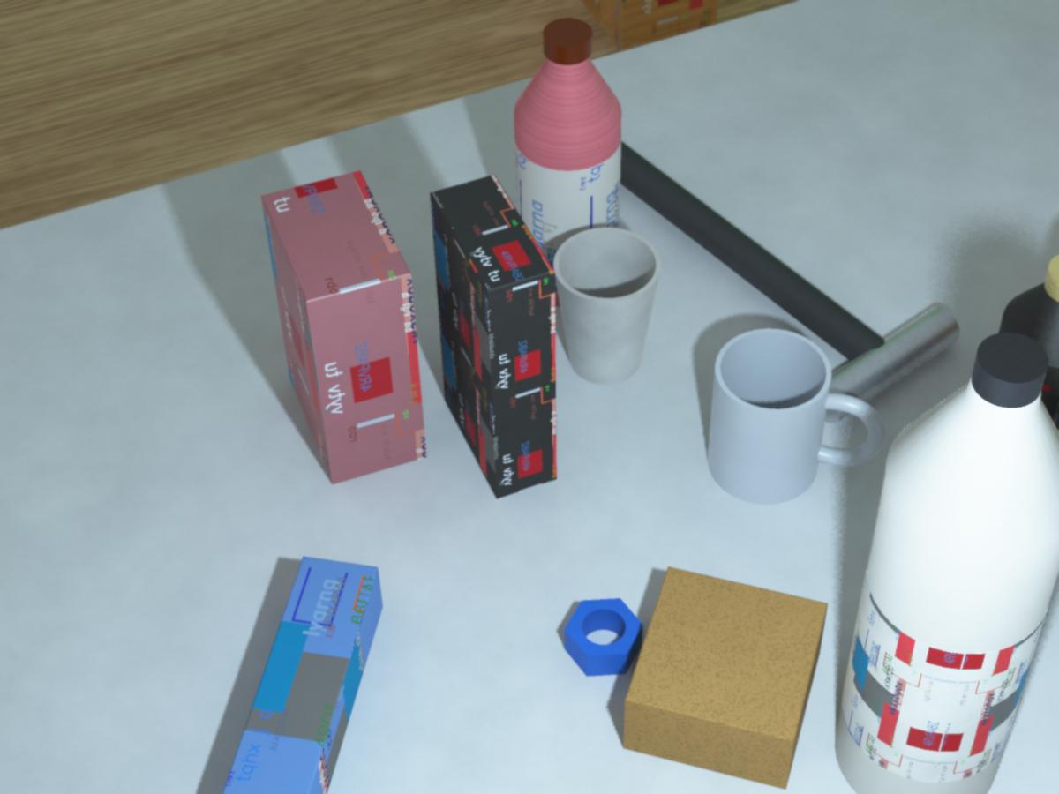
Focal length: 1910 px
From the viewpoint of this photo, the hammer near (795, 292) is 49 inches away.
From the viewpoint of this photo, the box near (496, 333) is 42 inches away.
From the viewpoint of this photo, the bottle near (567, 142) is 46 inches away.
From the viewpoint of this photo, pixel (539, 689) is 42 inches away.
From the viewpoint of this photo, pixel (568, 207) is 48 inches away.
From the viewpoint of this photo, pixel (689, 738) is 40 inches away.
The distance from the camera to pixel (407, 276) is 42 inches.
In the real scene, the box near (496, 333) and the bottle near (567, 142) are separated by 7 inches, point to point.
